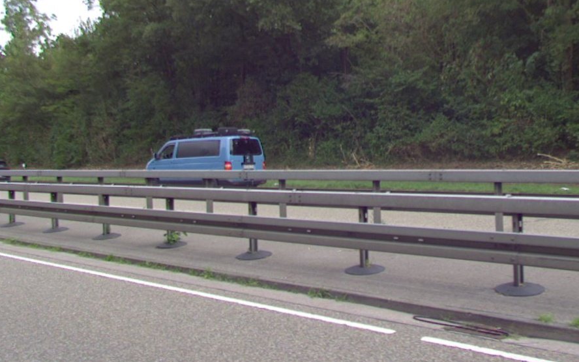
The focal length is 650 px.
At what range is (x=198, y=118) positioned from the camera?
39228 mm

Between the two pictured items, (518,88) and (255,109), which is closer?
(518,88)

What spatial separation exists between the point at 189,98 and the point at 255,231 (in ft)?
99.4

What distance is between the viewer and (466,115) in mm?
27421

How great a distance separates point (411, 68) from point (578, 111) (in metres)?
8.01

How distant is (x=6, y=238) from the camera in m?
13.4

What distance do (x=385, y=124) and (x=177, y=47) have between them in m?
14.1

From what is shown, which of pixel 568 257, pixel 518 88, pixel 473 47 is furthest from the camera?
pixel 473 47

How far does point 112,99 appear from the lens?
46.8m

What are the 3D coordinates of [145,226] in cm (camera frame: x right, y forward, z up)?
(-230, 1059, -71)

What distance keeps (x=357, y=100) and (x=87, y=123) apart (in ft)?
78.3

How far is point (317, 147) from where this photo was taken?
33.1m

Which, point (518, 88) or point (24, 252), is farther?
point (518, 88)

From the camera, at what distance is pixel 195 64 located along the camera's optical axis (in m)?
41.4

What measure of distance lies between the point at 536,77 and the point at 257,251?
985 inches

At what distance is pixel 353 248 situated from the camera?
7.54 m

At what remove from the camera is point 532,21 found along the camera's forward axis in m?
25.5

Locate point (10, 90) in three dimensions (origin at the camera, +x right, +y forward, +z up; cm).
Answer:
(-2573, 6117, 819)

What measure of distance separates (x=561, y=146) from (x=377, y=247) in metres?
19.2

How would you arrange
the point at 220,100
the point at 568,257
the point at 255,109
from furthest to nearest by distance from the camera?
the point at 220,100 > the point at 255,109 > the point at 568,257

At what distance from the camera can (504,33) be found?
27023 mm

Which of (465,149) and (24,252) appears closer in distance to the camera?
(24,252)

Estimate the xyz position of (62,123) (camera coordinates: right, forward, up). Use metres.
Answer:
(-17.02, 49.55, 4.22)
